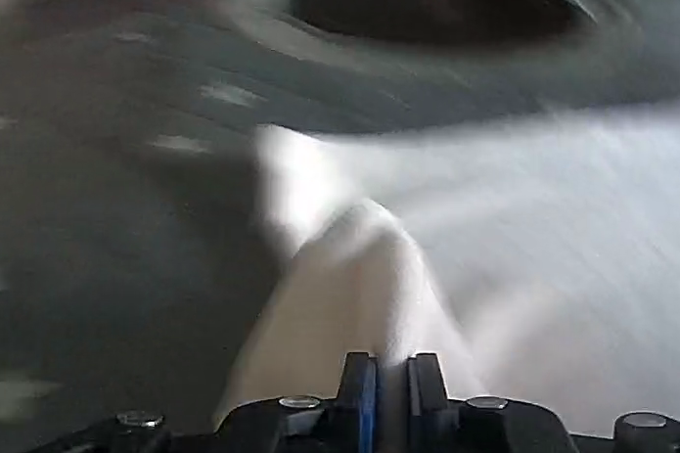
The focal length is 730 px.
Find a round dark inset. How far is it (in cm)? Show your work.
Pixel: (431, 8)
Edges: (291, 0), (586, 14)
Size in the image = sqrt((586 - 291)^2 + (14 - 0)^2) = 295 px
Actual size: about 22.2 cm
Distance from the camera = focal length * actual size / size in the image = 730 * 22.2 / 295 = 54.9 cm
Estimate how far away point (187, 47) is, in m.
0.436
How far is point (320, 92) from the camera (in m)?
0.389
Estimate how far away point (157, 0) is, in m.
0.512
